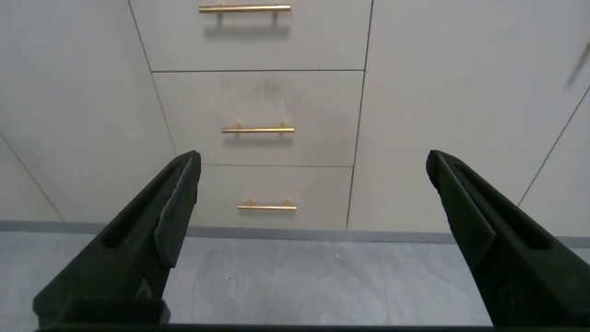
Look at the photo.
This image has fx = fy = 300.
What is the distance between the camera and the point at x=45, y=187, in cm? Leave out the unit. 82.5
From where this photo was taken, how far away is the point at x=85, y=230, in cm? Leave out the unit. 100.8
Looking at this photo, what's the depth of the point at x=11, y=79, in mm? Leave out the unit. 607
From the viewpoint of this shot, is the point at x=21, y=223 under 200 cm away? yes
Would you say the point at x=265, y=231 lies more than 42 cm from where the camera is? yes
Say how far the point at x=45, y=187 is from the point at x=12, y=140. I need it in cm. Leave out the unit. 16.2
